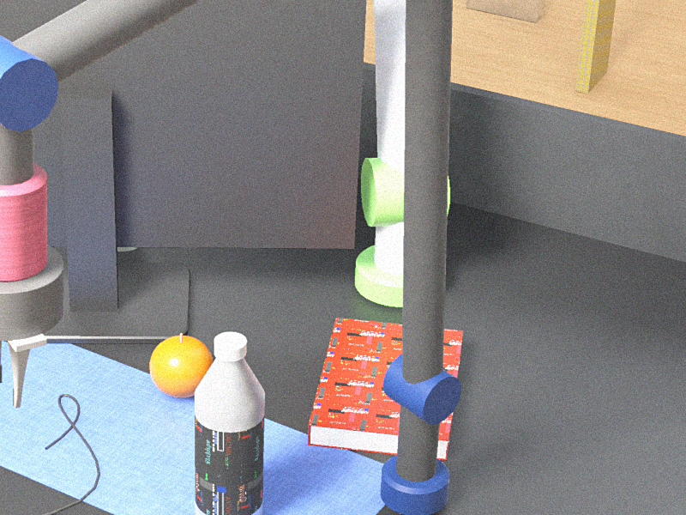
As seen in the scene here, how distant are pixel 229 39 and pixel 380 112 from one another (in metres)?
0.220

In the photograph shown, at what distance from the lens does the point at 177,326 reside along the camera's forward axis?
1.956 metres

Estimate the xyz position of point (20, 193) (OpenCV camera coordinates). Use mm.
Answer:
(-223, -44, 1180)

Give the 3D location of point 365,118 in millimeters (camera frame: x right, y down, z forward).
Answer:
(30, -184, 2269)

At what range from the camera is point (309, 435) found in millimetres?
1781

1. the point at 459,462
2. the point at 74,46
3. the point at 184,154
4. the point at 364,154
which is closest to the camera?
the point at 74,46

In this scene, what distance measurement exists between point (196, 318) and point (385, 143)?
0.299m

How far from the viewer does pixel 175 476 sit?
5.676 feet

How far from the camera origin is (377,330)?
1.937m

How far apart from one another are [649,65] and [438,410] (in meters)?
3.312

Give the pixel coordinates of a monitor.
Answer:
[196, 151]

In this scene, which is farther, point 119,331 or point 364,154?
point 364,154

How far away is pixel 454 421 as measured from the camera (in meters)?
1.833

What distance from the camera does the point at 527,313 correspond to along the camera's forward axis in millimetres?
2030

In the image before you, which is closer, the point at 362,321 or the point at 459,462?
the point at 459,462

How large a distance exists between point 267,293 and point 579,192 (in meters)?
0.430

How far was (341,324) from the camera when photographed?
6.374ft

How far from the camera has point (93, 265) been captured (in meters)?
1.945
